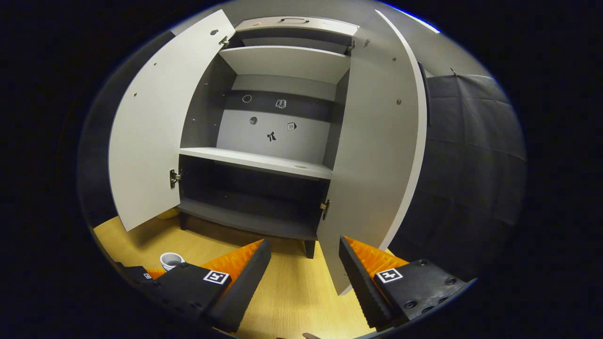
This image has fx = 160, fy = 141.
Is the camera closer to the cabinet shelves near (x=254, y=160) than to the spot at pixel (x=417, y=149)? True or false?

False

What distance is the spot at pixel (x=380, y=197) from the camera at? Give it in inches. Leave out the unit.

6.8

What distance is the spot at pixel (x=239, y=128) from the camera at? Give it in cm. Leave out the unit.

59.6

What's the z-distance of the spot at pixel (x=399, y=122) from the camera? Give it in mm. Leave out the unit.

146

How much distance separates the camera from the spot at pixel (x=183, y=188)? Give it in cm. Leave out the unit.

41.4

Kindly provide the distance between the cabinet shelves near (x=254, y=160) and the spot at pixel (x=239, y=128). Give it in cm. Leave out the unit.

30.5

